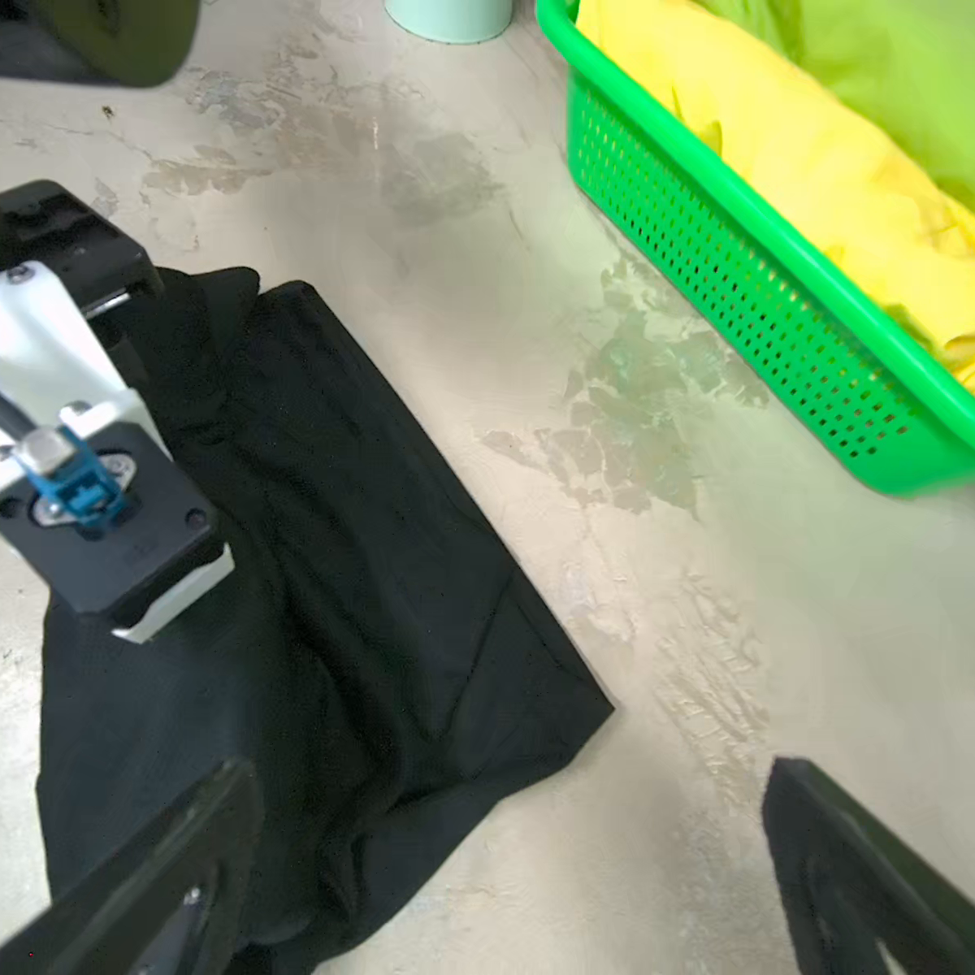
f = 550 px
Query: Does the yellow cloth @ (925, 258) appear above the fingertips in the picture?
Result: yes
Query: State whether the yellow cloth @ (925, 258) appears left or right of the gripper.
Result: right
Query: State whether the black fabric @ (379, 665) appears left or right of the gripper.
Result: left
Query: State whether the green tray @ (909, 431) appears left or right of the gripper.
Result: right
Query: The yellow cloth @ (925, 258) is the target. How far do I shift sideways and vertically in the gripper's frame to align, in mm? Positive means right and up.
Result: [167, 65]
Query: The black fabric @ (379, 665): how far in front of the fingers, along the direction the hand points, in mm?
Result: 115
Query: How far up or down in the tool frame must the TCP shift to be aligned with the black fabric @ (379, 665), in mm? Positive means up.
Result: -81
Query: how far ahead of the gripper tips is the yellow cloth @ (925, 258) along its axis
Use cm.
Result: 17.8
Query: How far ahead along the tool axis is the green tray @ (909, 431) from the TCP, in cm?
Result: 17.6
